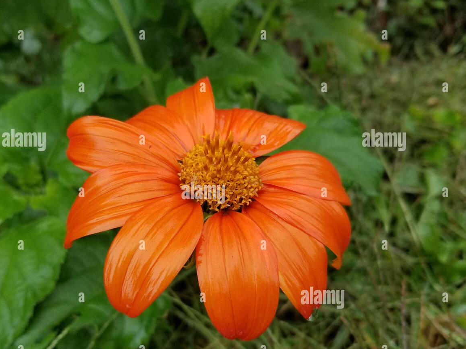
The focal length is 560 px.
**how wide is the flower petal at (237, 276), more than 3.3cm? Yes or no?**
No.

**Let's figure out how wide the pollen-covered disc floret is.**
About 2.0cm.

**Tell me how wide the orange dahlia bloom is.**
About 6.9cm.

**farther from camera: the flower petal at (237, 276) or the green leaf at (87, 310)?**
The green leaf.

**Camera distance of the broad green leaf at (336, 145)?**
About 18.2cm.

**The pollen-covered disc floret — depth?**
About 13.7cm.

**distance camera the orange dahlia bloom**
About 13.0cm.

